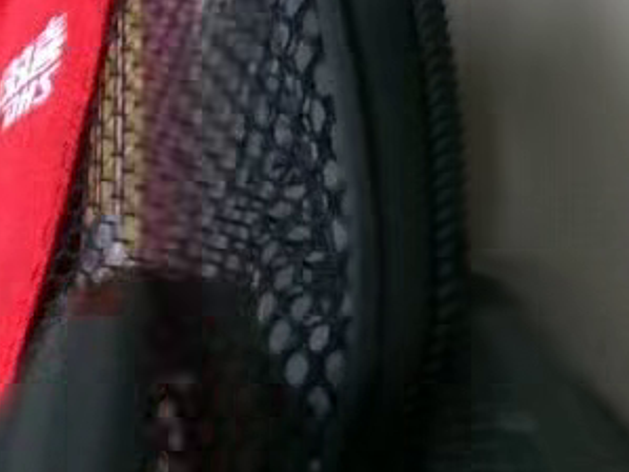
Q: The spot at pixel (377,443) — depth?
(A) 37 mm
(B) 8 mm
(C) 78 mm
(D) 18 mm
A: C
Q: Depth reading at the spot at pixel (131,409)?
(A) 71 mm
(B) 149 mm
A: A
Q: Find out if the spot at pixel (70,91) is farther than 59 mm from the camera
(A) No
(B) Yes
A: B
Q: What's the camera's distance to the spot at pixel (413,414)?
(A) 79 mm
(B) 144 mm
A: A
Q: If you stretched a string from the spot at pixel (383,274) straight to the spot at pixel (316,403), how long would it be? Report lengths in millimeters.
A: 14 mm
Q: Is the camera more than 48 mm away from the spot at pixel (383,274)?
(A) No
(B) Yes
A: B
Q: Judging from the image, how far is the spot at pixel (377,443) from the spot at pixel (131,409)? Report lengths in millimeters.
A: 23 mm
